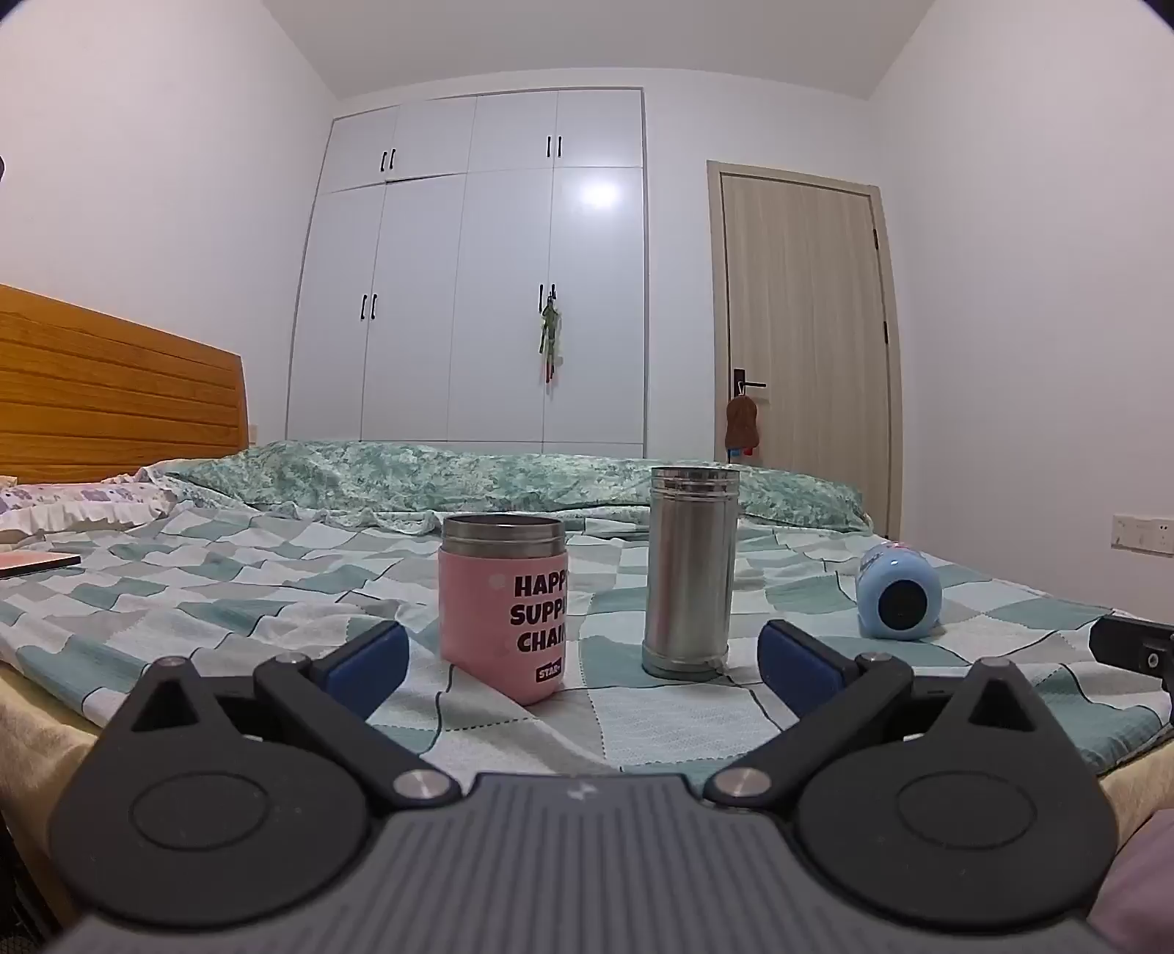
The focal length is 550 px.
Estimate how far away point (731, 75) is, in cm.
232.3
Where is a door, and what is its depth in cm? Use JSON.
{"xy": [800, 323], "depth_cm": 234.2}
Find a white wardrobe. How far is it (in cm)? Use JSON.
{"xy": [478, 279], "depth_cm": 239.2}
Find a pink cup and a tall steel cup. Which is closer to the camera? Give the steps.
Pink cup: at (505, 606), depth ≈ 31.0 cm
Tall steel cup: at (690, 562), depth ≈ 36.5 cm
Depths: 31.0 < 36.5
Closer to the camera: pink cup
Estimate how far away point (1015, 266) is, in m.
1.416
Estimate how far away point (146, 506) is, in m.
0.945
